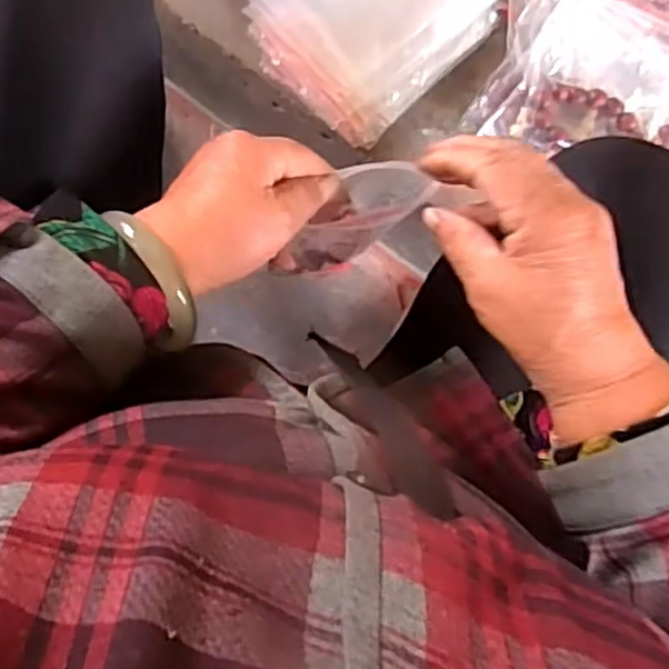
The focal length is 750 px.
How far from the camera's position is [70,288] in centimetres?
30.5

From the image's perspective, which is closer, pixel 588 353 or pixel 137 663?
pixel 137 663

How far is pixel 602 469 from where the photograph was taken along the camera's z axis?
1.176 ft

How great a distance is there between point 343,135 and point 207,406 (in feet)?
1.280

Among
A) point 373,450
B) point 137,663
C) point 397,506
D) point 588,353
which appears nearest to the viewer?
point 137,663

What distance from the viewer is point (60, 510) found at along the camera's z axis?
0.696 ft

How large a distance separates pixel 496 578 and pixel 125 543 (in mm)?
112

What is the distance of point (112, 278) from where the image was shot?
318 millimetres

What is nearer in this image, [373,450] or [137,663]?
[137,663]

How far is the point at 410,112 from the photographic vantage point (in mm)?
670

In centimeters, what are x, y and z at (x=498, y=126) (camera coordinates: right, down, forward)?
(13.1, -17.9, 65.3)

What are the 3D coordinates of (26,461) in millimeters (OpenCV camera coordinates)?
(-100, 41, 234)

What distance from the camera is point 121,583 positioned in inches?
7.72

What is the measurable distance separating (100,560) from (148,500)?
0.078ft

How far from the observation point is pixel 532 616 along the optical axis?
24.6cm

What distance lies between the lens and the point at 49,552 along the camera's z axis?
200 millimetres

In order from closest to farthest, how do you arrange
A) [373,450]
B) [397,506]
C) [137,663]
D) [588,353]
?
[137,663] → [397,506] → [373,450] → [588,353]

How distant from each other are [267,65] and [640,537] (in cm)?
46.0

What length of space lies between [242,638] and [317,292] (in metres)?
0.667

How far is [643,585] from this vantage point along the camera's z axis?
1.185ft

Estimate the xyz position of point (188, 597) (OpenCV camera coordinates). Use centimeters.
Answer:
(-3.9, 6.5, 19.7)

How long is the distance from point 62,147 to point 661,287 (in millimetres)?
336
